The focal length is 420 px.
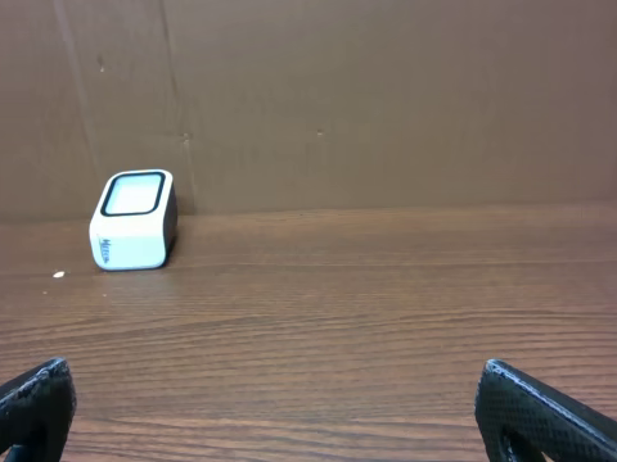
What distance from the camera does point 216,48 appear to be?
1.780ft

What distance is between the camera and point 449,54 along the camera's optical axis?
0.554 metres

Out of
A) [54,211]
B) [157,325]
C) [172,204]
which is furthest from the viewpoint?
[54,211]

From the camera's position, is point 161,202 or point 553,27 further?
point 553,27

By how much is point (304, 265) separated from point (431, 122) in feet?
0.908

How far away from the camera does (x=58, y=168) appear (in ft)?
2.007

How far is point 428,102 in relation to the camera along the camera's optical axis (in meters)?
0.581

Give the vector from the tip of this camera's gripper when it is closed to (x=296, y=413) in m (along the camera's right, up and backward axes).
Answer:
(-0.001, -0.099, -0.210)

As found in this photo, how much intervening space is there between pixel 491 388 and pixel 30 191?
0.728 m

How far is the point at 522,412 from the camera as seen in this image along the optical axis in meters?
0.081

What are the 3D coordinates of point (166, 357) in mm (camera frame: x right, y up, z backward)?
(-125, -111, -357)

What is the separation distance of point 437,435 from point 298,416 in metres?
0.095

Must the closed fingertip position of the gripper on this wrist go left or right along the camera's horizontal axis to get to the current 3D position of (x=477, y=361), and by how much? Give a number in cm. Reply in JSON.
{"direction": "right", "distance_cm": 14.5}

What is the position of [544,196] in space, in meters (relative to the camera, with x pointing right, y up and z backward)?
(0.348, 0.051, -0.649)

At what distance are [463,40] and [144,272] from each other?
49.5 centimetres

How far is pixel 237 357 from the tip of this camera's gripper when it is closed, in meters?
0.278

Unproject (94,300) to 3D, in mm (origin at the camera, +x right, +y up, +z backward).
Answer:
(-234, -77, -435)

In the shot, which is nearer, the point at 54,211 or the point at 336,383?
the point at 336,383

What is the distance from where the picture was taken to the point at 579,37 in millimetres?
550

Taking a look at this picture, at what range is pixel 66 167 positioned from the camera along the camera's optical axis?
611 mm

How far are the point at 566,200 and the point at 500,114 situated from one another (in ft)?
0.575

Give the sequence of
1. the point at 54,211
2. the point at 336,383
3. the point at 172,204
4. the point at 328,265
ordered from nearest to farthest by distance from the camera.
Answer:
the point at 336,383 < the point at 328,265 < the point at 172,204 < the point at 54,211

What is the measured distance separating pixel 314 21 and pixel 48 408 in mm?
548

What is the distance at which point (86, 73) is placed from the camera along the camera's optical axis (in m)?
0.550

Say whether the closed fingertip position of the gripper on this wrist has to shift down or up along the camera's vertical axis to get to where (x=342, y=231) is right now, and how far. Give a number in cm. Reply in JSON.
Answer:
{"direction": "up", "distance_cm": 3.3}

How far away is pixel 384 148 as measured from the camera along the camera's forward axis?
0.609 meters

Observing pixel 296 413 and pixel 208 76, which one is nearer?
pixel 296 413
